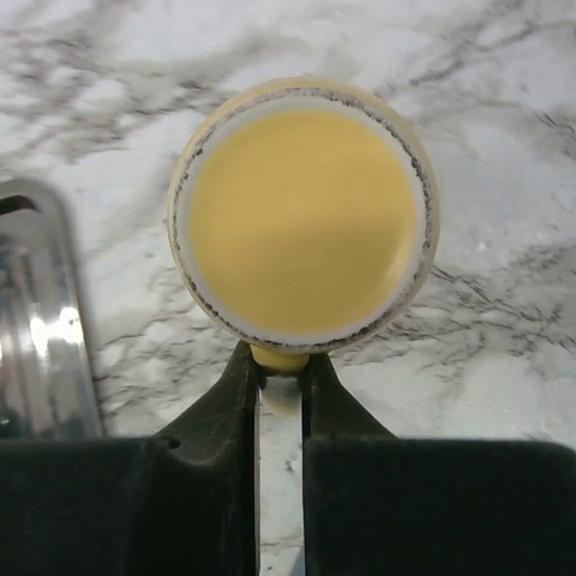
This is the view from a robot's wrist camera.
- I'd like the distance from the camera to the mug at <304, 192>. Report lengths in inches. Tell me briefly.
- The distance from the camera to the mug at <304, 192> is 3.7 inches.
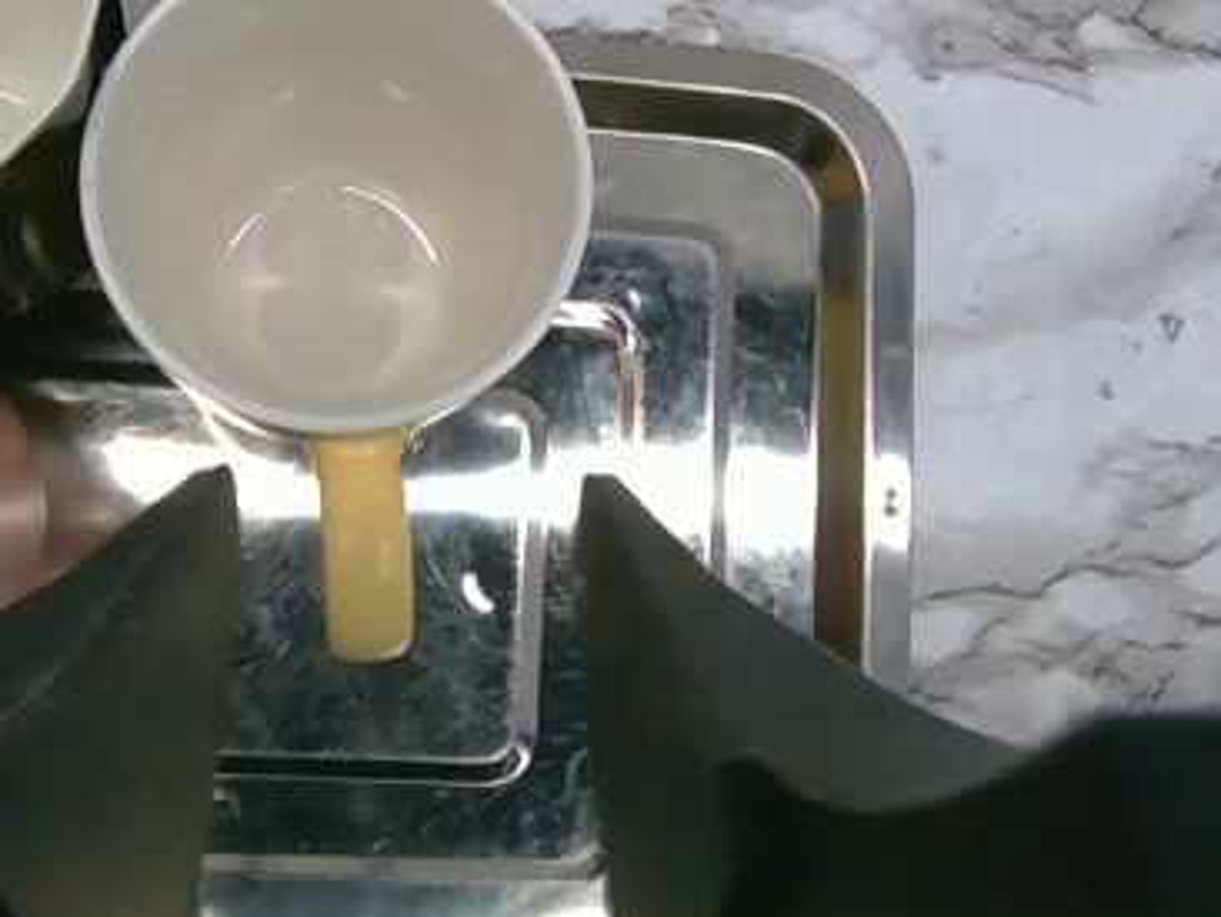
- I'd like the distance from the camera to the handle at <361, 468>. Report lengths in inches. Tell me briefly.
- The distance from the camera to the handle at <361, 468> is 8.1 inches.
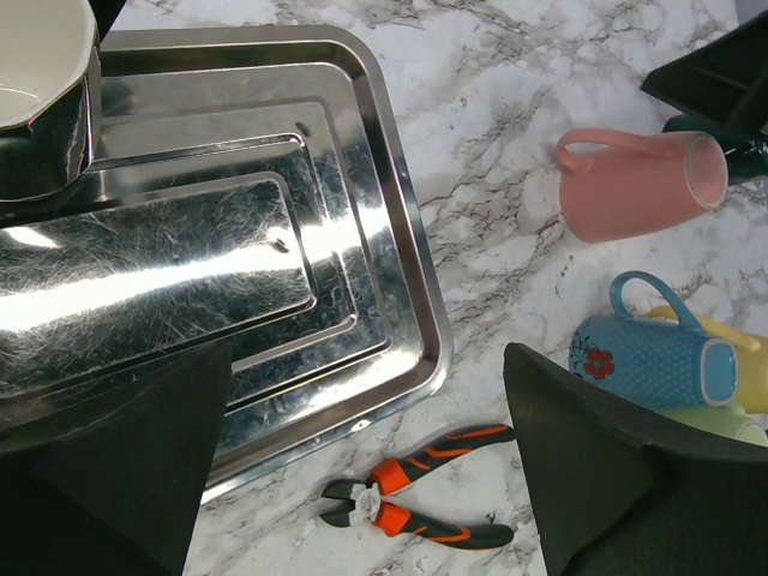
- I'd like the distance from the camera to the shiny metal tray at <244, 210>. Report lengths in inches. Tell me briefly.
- The distance from the camera to the shiny metal tray at <244, 210> is 11.3 inches.
